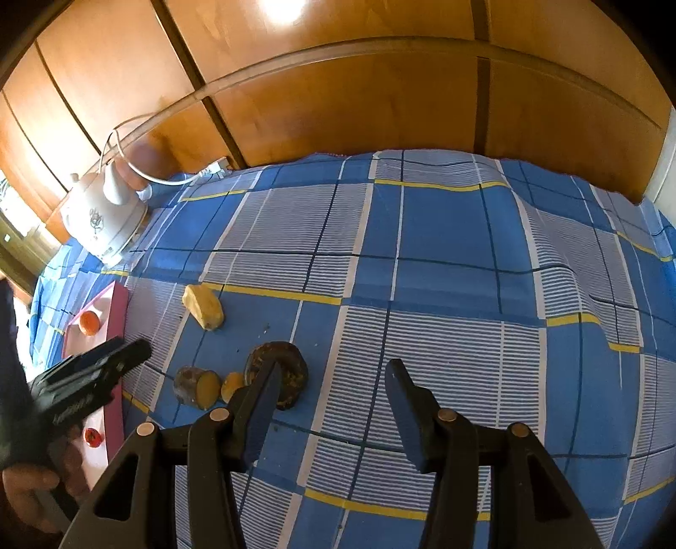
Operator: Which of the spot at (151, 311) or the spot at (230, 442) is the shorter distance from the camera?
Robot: The spot at (230, 442).
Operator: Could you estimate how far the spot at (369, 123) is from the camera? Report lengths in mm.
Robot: That's 295 millimeters.
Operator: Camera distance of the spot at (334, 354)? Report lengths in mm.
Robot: The spot at (334, 354) sits about 197 millimeters away.
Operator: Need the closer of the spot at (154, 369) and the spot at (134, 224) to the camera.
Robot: It looks like the spot at (154, 369) is nearer.
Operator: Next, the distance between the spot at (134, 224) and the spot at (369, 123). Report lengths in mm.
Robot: Estimated: 431 millimeters.
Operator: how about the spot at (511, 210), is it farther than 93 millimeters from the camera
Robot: yes
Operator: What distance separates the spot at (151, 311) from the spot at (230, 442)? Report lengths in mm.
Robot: Around 281 millimeters.
